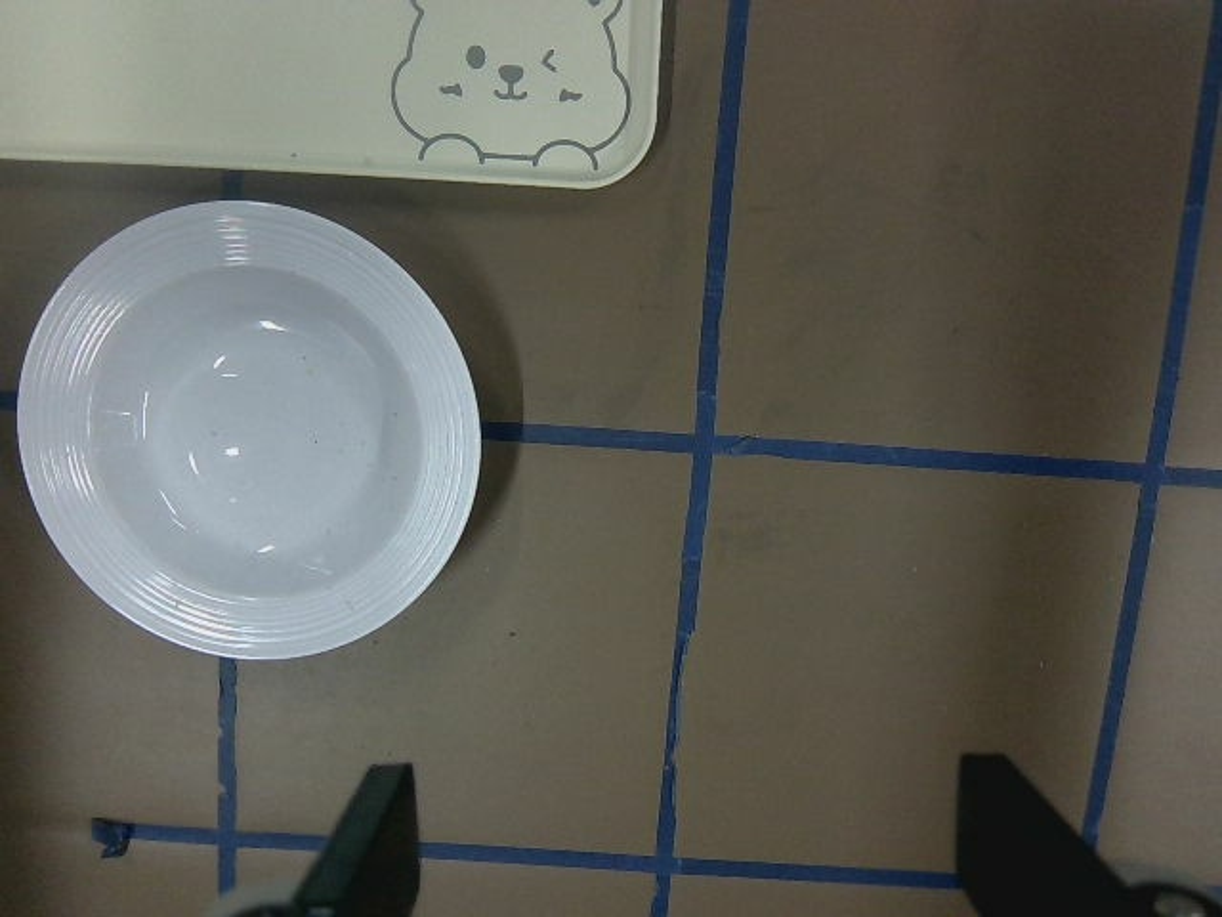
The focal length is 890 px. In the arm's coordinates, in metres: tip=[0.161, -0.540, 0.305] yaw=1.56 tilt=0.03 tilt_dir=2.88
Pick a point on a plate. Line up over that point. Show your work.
Plate: pixel (249, 419)
Where the gripper would land: (636, 518)
Error right in the image: about -0.198 m
Error up in the image: about 0.057 m
Image right, in the arm's axes = (cos(yaw), sin(yaw)) = (cos(1.56), sin(1.56)) = (0.011, 1.000)
Image up, in the arm's axes = (-sin(yaw), cos(yaw)) = (-1.000, 0.011)
Move = error right * image right + error up * image up = -0.198 * (0.011, 1.000) + 0.057 * (-1.000, 0.011) = (-0.059, -0.197) m
New position = tip + move = (0.161, -0.540) + (-0.059, -0.197) = (0.102, -0.737) m
Length of the move = sqrt((-0.059)^2 + (-0.197)^2) = 0.206 m
Lined up before moving (within 0.02 m)? 0.206 >= 0.02, so no
